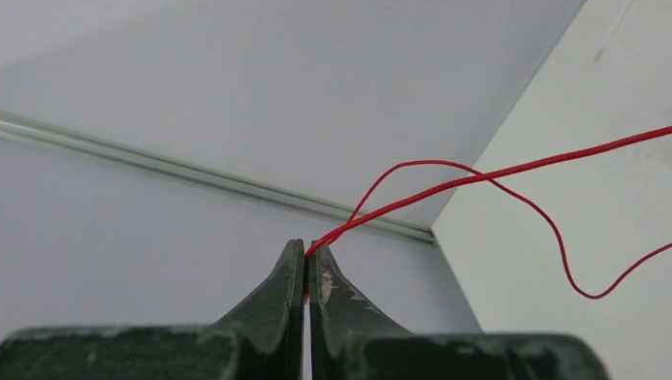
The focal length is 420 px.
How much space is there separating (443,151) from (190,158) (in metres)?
0.46

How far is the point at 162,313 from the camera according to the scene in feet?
1.65

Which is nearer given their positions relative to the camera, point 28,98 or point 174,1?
point 174,1

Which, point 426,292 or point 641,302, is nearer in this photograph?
point 641,302

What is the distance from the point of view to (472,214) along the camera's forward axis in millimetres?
753

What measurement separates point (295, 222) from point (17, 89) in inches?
19.37

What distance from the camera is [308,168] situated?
0.77 metres

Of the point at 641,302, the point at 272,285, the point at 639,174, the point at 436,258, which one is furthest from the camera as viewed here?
the point at 436,258

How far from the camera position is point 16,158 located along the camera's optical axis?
0.61 metres

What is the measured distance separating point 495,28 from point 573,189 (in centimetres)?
28.1

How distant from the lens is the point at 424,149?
30.83 inches

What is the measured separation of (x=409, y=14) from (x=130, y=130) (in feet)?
1.60

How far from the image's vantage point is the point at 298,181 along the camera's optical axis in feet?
2.57

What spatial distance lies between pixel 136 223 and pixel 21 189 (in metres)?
0.16

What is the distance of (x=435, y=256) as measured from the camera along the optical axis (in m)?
0.84

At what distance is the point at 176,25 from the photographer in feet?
1.98

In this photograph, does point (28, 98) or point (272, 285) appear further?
point (28, 98)

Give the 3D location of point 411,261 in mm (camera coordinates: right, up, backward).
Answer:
(143, -135, -805)

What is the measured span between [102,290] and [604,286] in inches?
23.54

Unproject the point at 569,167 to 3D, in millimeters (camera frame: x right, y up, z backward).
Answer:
(320, 31, -590)

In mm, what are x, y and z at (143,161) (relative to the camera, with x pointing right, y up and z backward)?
(-325, 48, -687)

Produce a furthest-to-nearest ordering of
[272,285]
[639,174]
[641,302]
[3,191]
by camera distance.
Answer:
1. [3,191]
2. [639,174]
3. [641,302]
4. [272,285]

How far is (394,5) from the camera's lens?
63.3 centimetres
